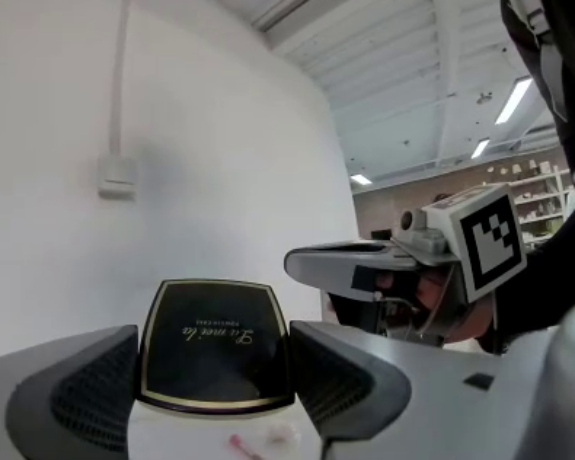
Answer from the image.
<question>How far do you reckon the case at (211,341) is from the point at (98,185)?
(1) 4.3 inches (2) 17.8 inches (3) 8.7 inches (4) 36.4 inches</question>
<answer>2</answer>
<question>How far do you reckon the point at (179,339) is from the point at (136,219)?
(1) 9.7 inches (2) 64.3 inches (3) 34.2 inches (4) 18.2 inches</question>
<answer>4</answer>
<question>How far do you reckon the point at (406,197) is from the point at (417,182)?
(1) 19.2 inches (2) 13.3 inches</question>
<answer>1</answer>
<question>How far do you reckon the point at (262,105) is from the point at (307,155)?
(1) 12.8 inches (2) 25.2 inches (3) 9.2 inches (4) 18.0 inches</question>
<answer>4</answer>
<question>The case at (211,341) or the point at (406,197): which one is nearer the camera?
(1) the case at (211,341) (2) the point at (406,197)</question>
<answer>1</answer>
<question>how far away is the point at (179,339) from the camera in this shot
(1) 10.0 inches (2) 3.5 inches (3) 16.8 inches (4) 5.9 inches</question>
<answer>2</answer>
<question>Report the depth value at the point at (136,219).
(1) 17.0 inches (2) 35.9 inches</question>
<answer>1</answer>
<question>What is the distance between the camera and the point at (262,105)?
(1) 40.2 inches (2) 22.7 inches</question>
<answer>1</answer>
